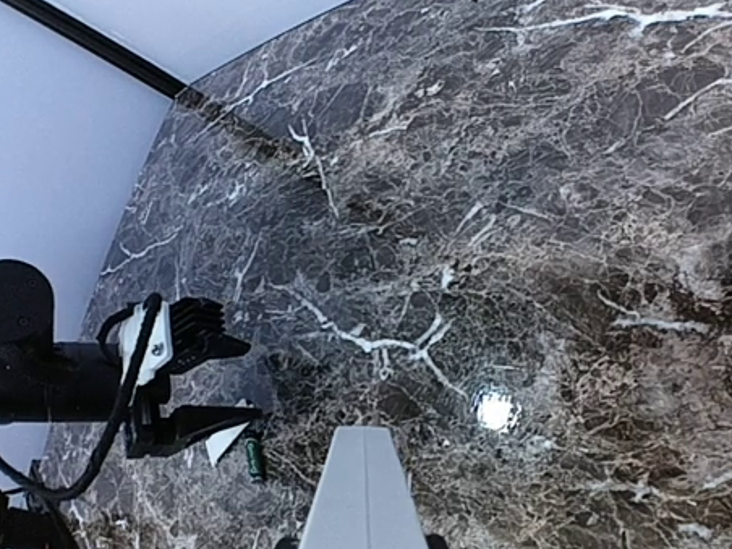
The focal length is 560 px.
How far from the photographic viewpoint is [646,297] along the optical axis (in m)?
0.242

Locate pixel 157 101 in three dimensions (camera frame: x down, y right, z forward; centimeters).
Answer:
(-32.5, -38.8, 95.6)

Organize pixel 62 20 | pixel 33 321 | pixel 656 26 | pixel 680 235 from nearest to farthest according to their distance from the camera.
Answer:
pixel 680 235, pixel 33 321, pixel 656 26, pixel 62 20

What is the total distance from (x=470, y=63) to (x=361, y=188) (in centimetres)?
12.8

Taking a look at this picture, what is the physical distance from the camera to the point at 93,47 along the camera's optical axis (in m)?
0.848

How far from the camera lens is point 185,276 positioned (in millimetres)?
596

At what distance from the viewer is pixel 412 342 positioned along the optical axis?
13.22 inches

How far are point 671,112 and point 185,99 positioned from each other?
793 mm

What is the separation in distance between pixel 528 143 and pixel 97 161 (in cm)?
80.2

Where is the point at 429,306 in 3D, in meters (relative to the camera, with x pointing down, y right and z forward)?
(0.020, 0.039, 0.336)

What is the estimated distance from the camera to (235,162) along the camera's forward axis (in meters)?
0.616

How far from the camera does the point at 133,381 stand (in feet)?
1.008

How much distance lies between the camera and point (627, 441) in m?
0.223

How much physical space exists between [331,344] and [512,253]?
14.5 cm

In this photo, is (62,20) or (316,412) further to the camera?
(62,20)

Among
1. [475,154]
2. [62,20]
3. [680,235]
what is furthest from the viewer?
[62,20]

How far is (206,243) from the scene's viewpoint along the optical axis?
0.590m

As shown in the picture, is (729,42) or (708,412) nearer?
(708,412)

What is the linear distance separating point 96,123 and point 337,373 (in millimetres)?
759

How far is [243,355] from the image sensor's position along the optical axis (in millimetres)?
457

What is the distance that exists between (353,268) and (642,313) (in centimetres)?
21.4

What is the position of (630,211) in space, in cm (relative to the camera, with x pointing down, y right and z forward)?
(-3.3, 13.7, 26.4)

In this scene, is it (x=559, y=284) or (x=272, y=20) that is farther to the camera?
(x=272, y=20)
